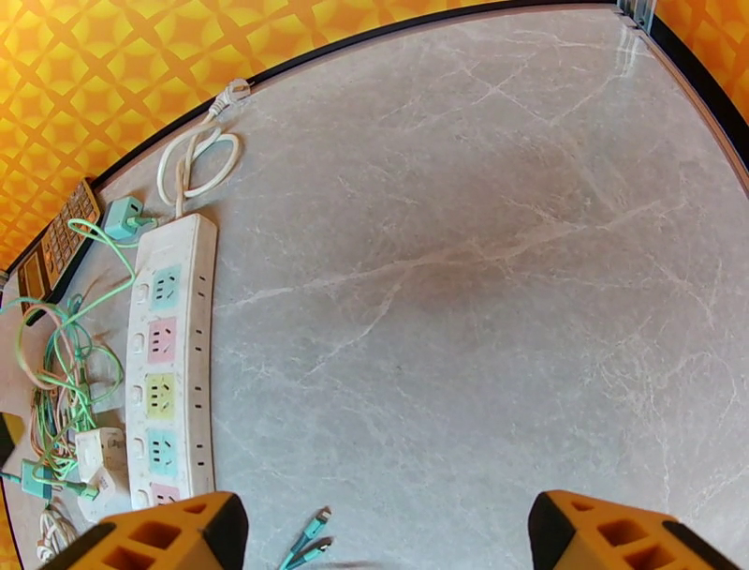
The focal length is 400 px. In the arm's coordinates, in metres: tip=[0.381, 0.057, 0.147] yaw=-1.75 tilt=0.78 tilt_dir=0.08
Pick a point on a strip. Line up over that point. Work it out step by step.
Strip: pixel (172, 357)
Where the gripper would land: (450, 450)
Error right in the image ~ -0.192 m
Error up in the image ~ 0.057 m
Image right, in the arm's axes = (cos(yaw), sin(yaw)) = (cos(-1.75), sin(-1.75)) = (-0.178, -0.984)
Image up, in the arm's axes = (-sin(yaw), cos(yaw)) = (0.984, -0.178)
Move = error right * image right + error up * image up = -0.192 * (-0.178, -0.984) + 0.057 * (0.984, -0.178) = (0.090, 0.179) m
Goal = tip + move = (0.381, 0.057) + (0.090, 0.179) = (0.471, 0.236) m
Length of the move = sqrt(0.090**2 + 0.179**2) = 0.200 m
Lined up to begin with (within 0.02 m)? 0.200 >= 0.02, so no
